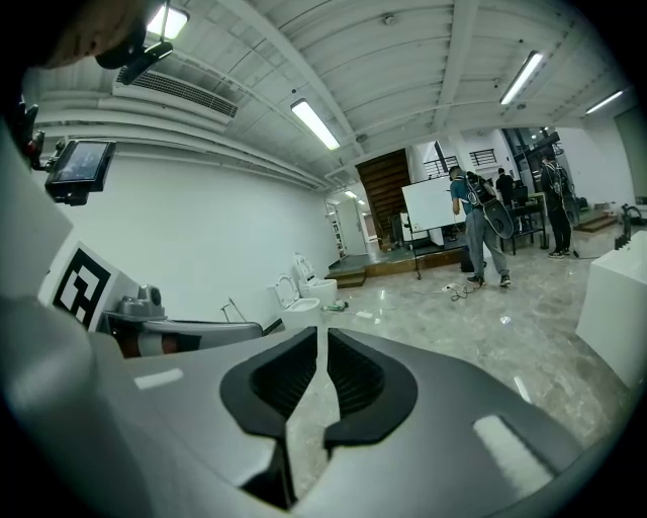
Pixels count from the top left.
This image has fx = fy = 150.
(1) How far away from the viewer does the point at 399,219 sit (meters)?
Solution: 4.131 m.
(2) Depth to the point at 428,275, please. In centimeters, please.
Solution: 238.9 cm.
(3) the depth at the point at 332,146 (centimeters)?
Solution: 204.7 cm.
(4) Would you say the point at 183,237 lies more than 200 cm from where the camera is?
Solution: No.
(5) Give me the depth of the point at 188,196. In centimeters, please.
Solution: 131.9 cm.
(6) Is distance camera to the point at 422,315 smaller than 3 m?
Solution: Yes.
